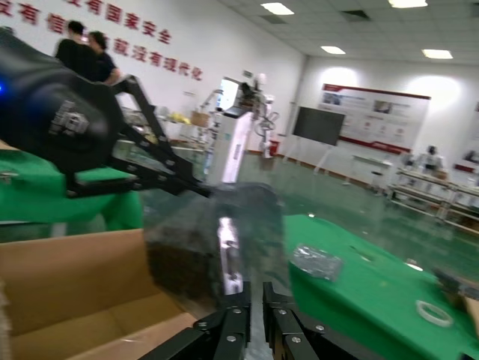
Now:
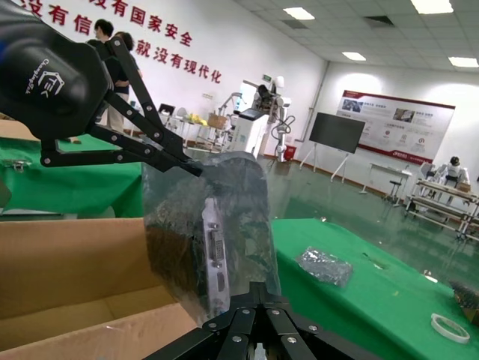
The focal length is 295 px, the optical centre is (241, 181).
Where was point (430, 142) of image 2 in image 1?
[408, 132]
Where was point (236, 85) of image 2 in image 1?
[217, 82]
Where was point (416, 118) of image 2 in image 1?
[394, 110]
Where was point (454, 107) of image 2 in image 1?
[430, 98]
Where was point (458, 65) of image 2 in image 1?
[432, 57]
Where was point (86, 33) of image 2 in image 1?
[59, 32]
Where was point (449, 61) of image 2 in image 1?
[423, 53]
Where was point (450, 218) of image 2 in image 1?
[429, 205]
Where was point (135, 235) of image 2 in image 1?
[134, 246]
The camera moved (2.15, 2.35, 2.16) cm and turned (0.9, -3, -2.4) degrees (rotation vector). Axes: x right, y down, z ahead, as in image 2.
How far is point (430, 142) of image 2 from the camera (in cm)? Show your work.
In image 1: (408, 132)
Lens distortion: small
Corrected for the turn = (408, 132) rotated by (-0.9, 3, 2.4) degrees = (431, 143)
Parallax in x = 431 - 430 = 1 px, too small to triangulate
Estimated depth ≈ 626.0 cm
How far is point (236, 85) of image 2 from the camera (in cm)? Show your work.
In image 1: (217, 82)
Lens distortion: small
Corrected for the turn = (217, 82) rotated by (-0.9, 3, 2.4) degrees = (237, 87)
Parallax in y = 87 - 85 = 2 px, too small to triangulate
Estimated depth ≈ 650.9 cm
